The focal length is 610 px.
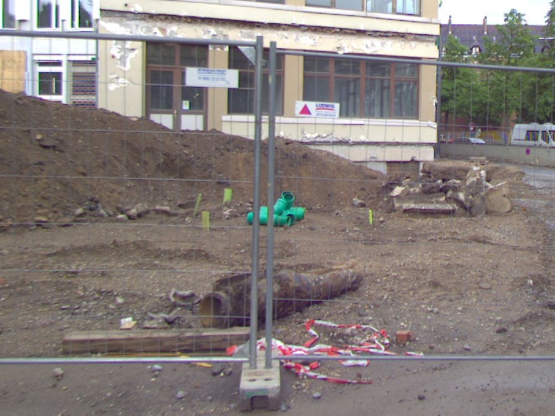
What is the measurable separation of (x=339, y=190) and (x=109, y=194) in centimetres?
478

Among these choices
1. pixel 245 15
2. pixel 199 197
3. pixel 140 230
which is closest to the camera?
pixel 140 230

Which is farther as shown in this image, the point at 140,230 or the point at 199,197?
the point at 199,197

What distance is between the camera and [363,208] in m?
12.6

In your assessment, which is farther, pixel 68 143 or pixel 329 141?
pixel 329 141

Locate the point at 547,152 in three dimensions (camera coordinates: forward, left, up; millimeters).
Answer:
(31018, -14549, 2789)

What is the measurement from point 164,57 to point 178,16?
20.0ft

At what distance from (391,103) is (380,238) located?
55.4 ft

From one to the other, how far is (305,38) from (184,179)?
1226 centimetres

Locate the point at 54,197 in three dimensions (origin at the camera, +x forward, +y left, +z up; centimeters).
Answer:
(1001, 335, 19)

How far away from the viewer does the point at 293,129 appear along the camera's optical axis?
939 inches

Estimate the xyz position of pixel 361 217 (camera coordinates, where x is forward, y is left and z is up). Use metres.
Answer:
(11.01, -1.54, -0.16)

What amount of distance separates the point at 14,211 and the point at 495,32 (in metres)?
39.1

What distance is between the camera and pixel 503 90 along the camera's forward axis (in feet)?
132

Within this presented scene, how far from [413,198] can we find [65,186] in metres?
6.02

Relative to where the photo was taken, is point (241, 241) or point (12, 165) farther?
point (12, 165)

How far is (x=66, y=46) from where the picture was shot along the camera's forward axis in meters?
28.8

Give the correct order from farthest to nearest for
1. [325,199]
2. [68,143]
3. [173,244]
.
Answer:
[325,199]
[68,143]
[173,244]

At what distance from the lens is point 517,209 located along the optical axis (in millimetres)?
11245

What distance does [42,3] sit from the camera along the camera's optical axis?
2947 centimetres

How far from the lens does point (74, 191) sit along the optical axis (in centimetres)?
1060

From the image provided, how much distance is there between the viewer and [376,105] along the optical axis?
3059 cm

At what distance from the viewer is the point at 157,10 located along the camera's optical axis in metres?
22.4
